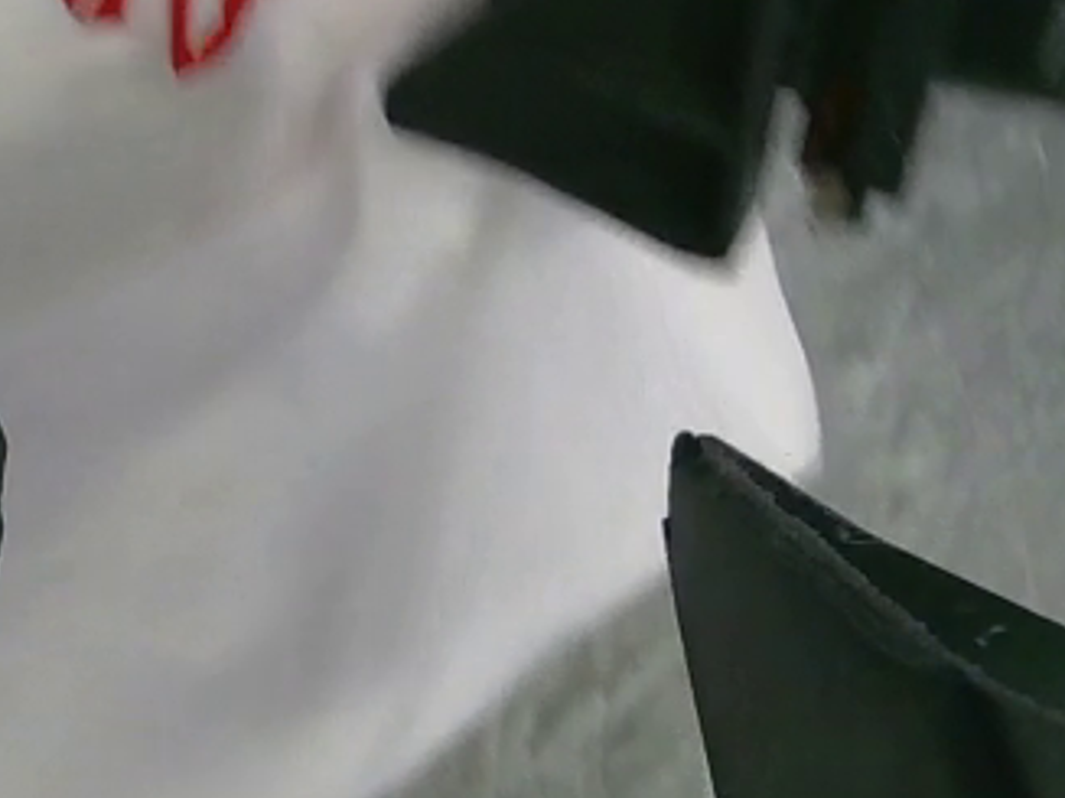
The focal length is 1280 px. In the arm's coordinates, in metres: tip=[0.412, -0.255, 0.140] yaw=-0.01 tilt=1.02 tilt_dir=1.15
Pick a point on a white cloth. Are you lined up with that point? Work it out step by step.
White cloth: at (340, 395)
Where the gripper would land if it went straight down: (20, 398)
Error right in the image ≈ 0.074 m
Error up in the image ≈ -0.001 m
Image right, in the arm's axes = (cos(yaw), sin(yaw)) = (cos(-0.01), sin(-0.01)) = (1.000, -0.010)
Image up, in the arm's axes = (-sin(yaw), cos(yaw)) = (0.010, 1.000)
Move = error right × image right + error up × image up = 0.074 × (1.000, -0.010) + (-0.001) × (0.010, 1.000) = (0.074, -0.002) m
Goal = tip + move = (0.412, -0.255) + (0.074, -0.002) = (0.486, -0.257) m
Distance to move = √(0.074² + (-0.002)²) = 0.074 m
Lined up (within 0.02 m)? 0.074 ≥ 0.02, so no
